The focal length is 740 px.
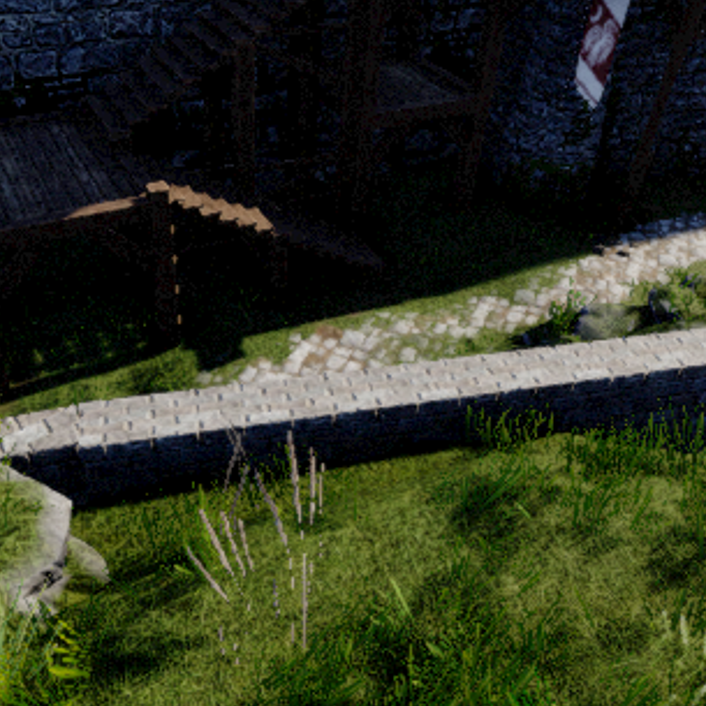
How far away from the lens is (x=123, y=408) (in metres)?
6.06

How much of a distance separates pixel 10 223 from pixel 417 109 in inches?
338

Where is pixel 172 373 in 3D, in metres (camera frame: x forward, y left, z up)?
(12.90, 3.19, -0.33)

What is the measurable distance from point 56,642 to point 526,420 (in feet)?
14.0

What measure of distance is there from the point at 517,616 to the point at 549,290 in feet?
37.4

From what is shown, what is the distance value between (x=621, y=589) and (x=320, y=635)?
2154 millimetres

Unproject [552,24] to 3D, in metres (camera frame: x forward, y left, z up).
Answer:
(17.20, -4.63, 7.74)

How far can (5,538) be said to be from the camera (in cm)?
476

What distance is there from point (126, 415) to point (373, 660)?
2.76 meters

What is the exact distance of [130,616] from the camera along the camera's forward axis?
4.67 meters

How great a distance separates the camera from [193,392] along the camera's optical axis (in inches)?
247

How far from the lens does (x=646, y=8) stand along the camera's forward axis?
57.4 ft

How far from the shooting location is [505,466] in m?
6.04

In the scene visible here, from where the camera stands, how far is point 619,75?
18.0 m

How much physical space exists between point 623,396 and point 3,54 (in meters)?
13.1

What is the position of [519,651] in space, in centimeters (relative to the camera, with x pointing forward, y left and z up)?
(467, -101, -181)

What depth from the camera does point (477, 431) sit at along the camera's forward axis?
6895mm

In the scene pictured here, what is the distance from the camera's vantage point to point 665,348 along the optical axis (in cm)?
730
